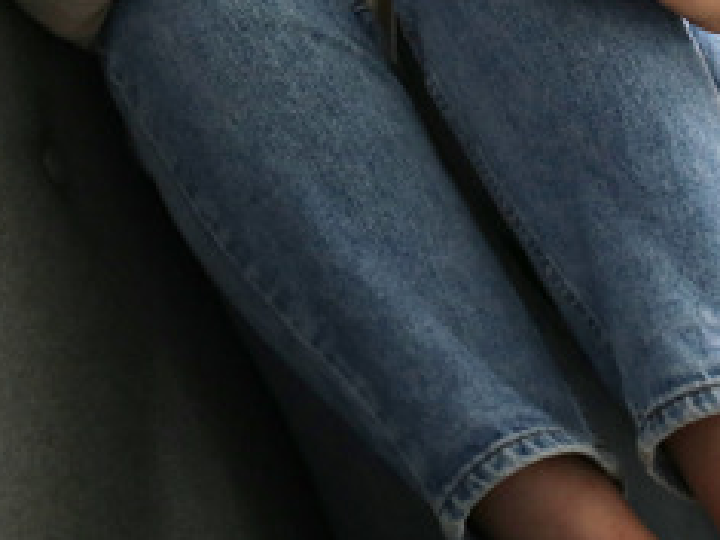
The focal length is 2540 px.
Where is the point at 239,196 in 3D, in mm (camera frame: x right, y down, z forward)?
(-53, -32, 1129)

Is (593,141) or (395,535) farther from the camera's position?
(395,535)

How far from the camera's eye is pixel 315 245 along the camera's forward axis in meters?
1.11

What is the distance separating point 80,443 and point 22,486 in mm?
43

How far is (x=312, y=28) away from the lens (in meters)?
1.14

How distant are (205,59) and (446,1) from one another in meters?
0.11

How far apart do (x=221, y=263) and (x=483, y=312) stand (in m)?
0.13

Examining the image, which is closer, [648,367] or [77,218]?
[648,367]

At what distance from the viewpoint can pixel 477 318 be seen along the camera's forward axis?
1100 millimetres

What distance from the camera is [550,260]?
3.67ft

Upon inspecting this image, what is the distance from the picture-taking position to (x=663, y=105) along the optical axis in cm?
109

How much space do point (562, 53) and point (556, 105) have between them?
0.02 m

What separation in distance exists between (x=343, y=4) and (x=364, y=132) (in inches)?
3.3

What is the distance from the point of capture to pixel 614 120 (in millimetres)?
1082

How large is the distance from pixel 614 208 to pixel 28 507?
1.05 feet

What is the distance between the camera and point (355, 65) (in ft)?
3.72

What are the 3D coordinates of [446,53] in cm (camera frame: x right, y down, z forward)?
(4, -10, 114)

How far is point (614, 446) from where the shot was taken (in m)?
1.20

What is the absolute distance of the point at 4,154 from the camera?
4.03 ft

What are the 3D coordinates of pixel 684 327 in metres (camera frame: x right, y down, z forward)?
(0.14, 0.02, 1.06)
